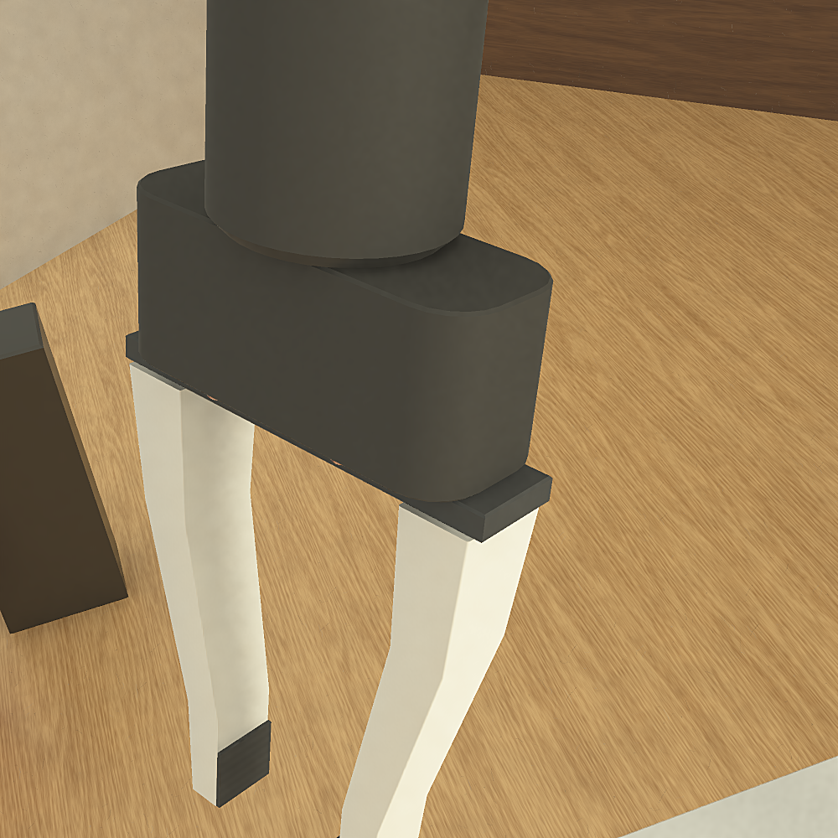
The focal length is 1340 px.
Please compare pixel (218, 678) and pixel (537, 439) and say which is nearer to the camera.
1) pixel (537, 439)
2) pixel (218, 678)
2)
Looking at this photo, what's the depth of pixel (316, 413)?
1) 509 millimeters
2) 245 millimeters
2)
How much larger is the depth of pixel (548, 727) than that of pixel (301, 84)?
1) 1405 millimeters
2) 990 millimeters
1)
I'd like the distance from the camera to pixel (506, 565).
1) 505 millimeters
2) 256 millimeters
2)
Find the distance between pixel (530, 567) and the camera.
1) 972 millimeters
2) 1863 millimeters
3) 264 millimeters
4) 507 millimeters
2)
